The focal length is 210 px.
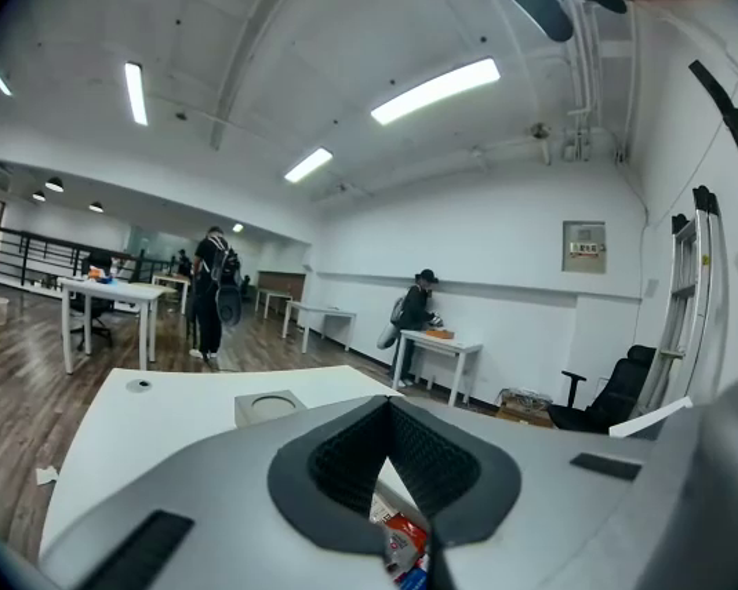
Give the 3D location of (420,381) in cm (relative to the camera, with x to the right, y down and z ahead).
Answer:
(70.0, 121.0, 273.4)

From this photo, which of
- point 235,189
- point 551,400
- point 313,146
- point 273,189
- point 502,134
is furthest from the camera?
point 273,189

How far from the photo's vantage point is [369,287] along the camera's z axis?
3613mm

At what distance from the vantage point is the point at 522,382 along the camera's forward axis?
181.8 cm

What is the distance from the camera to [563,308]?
1.618 metres

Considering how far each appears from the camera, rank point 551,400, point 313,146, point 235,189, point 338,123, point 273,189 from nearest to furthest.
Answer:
point 551,400 < point 338,123 < point 313,146 < point 235,189 < point 273,189

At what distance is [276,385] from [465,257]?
245.2 cm

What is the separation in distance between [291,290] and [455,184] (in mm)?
4623

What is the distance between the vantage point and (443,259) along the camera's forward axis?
2602 millimetres

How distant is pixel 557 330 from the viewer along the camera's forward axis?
1.635 metres

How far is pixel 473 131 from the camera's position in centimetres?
195.4

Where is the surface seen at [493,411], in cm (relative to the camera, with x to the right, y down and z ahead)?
(138.6, 133.6, 195.0)

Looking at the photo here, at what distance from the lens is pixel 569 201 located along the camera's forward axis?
154.8 centimetres

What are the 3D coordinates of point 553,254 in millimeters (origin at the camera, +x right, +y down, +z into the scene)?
(1888, -423, 1666)

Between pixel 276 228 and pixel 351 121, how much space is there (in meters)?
2.659

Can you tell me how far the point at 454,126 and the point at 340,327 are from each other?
12.197ft

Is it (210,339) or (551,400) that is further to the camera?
(210,339)

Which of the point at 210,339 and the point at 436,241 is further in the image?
the point at 436,241

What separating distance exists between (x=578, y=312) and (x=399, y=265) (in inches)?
93.01

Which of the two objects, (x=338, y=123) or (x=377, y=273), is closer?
(x=338, y=123)

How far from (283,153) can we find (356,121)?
63.97 inches

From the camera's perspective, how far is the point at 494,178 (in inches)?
85.38

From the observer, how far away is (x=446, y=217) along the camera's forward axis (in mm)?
2625
